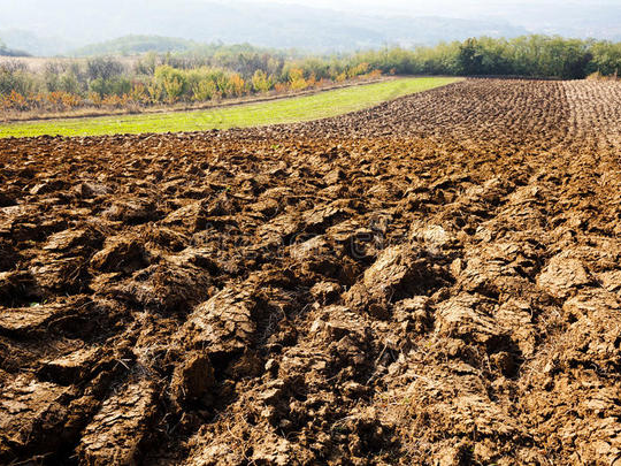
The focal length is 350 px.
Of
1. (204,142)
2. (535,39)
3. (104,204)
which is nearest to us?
(104,204)

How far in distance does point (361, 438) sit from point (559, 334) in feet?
8.37

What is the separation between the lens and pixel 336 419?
126 inches

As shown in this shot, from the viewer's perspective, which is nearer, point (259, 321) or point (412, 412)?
point (412, 412)

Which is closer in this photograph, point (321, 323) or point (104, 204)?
point (321, 323)

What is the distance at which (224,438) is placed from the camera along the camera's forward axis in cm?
299

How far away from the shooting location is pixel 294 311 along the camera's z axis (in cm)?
461

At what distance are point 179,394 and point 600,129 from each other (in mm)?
26549

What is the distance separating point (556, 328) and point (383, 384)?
2128 mm

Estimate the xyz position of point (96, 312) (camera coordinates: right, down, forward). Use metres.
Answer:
(-2.50, 0.93, 4.17)

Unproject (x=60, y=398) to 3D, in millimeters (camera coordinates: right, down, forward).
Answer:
(-2192, 1455, 3150)

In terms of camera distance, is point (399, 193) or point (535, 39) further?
point (535, 39)

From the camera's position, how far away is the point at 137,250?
529cm

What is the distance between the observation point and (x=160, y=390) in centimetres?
337

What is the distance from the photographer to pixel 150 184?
840 centimetres

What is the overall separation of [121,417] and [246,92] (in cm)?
6938

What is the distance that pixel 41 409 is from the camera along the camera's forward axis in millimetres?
2985

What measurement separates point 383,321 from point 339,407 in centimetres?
137

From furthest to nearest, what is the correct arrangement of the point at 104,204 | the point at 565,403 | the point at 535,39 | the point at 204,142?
the point at 535,39
the point at 204,142
the point at 104,204
the point at 565,403

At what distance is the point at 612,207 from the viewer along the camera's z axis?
6235 millimetres

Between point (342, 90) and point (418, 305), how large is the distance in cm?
5466

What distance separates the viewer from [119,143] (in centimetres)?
1669

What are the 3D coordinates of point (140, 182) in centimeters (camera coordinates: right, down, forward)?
(-401, -120, 843)
